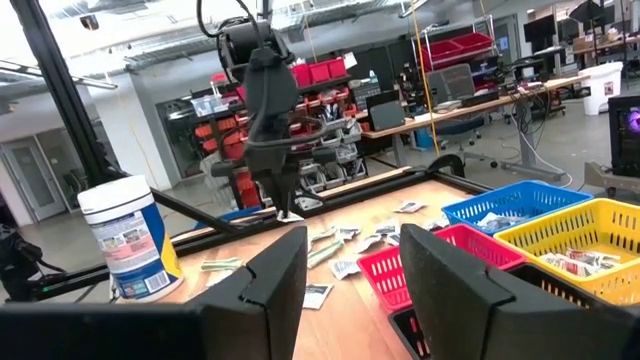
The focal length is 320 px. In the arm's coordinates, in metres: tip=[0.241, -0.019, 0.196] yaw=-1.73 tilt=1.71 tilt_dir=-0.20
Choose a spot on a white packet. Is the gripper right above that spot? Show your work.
White packet: pixel (316, 291)
Where the gripper would land: below the picture
Error right in the picture ≈ -0.074 m
Error up in the picture ≈ 0.309 m
Picture right, in the arm's axes = (cos(yaw), sin(yaw)) = (cos(-1.73), sin(-1.73)) = (-0.159, -0.987)
Picture up, in the arm's axes = (-sin(yaw), cos(yaw)) = (0.987, -0.159)
Move = error right × picture right + error up × picture up = -0.074 × (-0.159, -0.987) + 0.309 × (0.987, -0.159) = (0.317, 0.024) m
New position = tip + move = (0.241, -0.019) + (0.317, 0.024) = (0.558, 0.005) m
Distance to move = √(0.317² + 0.024²) = 0.318 m
Lined up (within 0.02 m)? 0.318 ≥ 0.02, so no
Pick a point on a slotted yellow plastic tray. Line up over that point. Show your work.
Slotted yellow plastic tray: pixel (596, 226)
Where the gripper would land: below the picture
Error right in the picture ≈ 0.285 m
Error up in the picture ≈ 0.268 m
Picture right, in the arm's axes = (cos(yaw), sin(yaw)) = (cos(-1.73), sin(-1.73)) = (-0.159, -0.987)
Picture up, in the arm's axes = (-sin(yaw), cos(yaw)) = (0.987, -0.159)
Move = error right × picture right + error up × picture up = 0.285 × (-0.159, -0.987) + 0.268 × (0.987, -0.159) = (0.219, -0.324) m
New position = tip + move = (0.241, -0.019) + (0.219, -0.324) = (0.460, -0.343) m
Distance to move = √(0.219² + (-0.324)²) = 0.391 m
Lined up already (within 0.02 m)? 0.391 ≥ 0.02, so no
